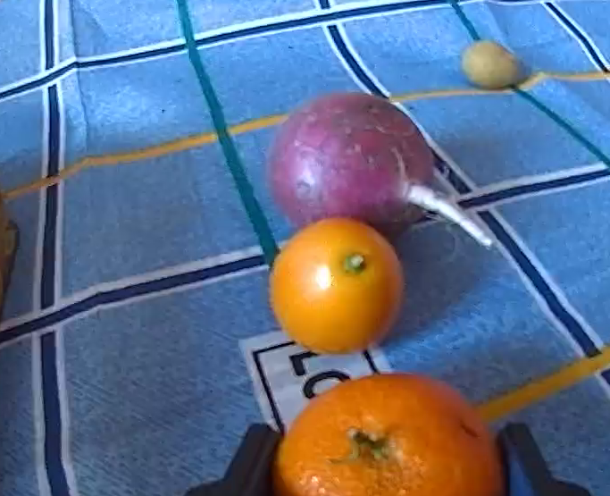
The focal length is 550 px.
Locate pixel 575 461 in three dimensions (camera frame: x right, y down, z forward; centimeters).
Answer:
(6.9, 5.5, 12.1)

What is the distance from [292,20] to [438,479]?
26.2 cm

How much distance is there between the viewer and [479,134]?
232 millimetres

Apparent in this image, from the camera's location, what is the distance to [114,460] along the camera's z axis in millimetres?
127

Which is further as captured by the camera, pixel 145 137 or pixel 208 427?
pixel 145 137

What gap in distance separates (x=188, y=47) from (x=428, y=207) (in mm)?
187

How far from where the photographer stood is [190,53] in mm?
274

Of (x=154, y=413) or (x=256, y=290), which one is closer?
(x=154, y=413)

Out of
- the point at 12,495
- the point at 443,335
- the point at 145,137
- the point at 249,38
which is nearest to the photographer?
the point at 12,495

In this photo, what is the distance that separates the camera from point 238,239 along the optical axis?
0.187 metres

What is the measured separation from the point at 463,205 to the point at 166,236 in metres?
0.108

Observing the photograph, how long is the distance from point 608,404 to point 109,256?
0.547 feet

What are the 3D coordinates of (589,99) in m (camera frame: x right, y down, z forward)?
(0.150, -0.084, 0.259)

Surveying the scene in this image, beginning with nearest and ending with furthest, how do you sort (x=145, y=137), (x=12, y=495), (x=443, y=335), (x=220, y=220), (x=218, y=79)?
(x=12, y=495) → (x=443, y=335) → (x=220, y=220) → (x=145, y=137) → (x=218, y=79)

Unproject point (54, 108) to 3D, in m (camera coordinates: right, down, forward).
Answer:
(-0.129, -0.072, 0.251)

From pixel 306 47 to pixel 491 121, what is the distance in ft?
0.354

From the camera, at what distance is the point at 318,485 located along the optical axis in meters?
0.091

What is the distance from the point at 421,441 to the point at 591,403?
0.239 ft

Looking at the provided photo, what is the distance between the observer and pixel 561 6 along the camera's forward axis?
0.317 metres

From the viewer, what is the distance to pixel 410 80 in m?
0.267

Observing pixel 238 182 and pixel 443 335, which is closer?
pixel 443 335

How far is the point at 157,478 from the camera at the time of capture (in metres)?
0.124

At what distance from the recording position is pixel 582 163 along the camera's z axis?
0.714 feet
